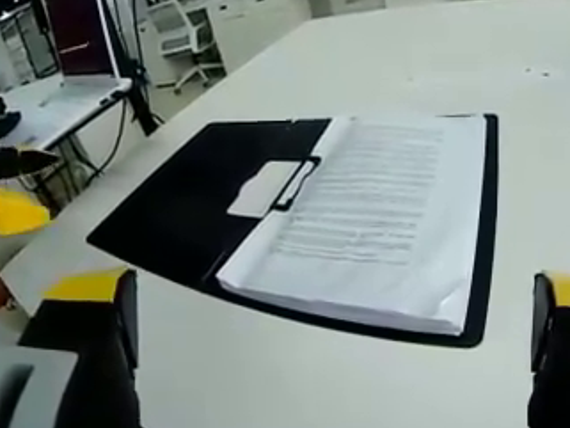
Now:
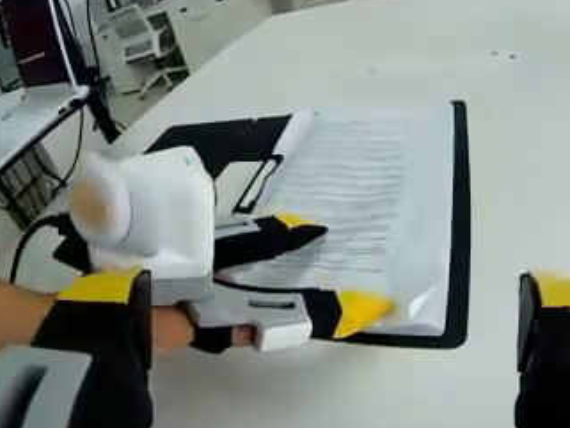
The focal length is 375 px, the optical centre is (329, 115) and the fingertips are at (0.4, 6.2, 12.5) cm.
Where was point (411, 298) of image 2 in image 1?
[434, 295]
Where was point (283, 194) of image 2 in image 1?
[319, 194]
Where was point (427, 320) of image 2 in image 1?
[447, 317]
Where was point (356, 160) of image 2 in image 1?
[389, 165]
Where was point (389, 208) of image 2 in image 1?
[419, 209]
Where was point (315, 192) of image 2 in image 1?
[349, 193]
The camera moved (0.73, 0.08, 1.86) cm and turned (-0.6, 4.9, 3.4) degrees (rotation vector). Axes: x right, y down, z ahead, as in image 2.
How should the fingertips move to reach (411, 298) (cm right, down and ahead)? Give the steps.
In image 1: (434, 295)
Lens distortion: too large to triangulate
Depth ≈ 22.8 cm
Right of the camera ≈ 5.5 cm
Down from the camera ≈ 12.4 cm
Offset = (right, down, depth) - fingertips = (5.5, 12.4, 22.8) - (0.4, 6.2, 12.5) = (5.1, 6.2, 10.3) cm
If I closed now, would that point be between the fingertips? no
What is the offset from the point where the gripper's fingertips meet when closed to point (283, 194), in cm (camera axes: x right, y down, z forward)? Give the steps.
In image 1: (319, 194)
Lens distortion: small
Corrected for the turn = (319, 194) rotated by (0.6, -4.9, -3.4) degrees = (291, 192)
Parallax in x = 291 - 283 = 8 px, too small to triangulate
Depth ≈ 37.3 cm
Right of the camera ≈ -4.6 cm
Down from the camera ≈ 8.1 cm
Offset = (right, down, depth) - fingertips = (-4.6, 8.1, 37.3) - (0.4, 6.2, 12.5) = (-5.0, 1.9, 24.8) cm
If I closed now, would that point be between the fingertips? no
